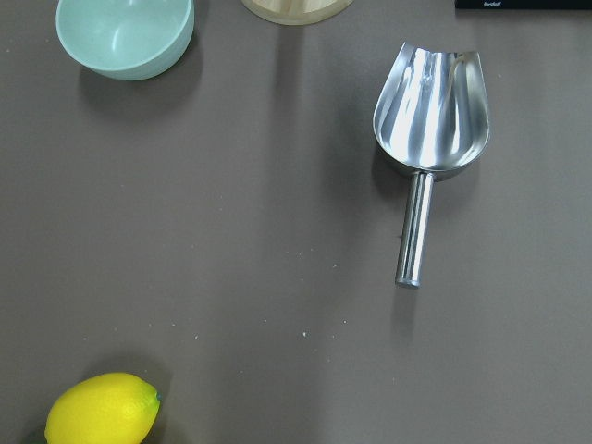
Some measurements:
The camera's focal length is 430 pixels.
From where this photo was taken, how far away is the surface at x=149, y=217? 414 mm
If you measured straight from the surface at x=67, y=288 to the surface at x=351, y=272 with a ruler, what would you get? 270 mm
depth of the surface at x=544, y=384 346 mm
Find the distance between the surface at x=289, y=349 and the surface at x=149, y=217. 183 mm
